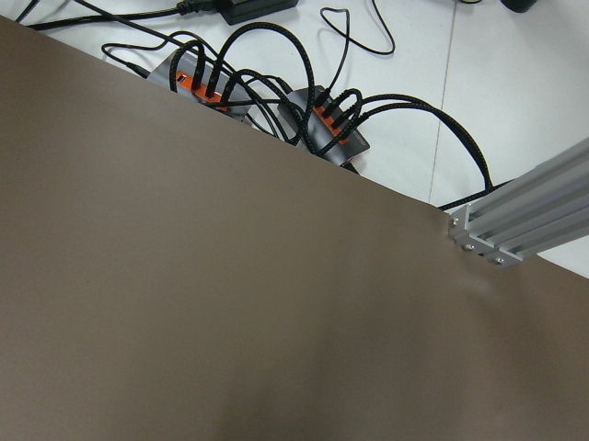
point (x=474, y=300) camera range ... 379 mm
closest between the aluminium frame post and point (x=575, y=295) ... the aluminium frame post
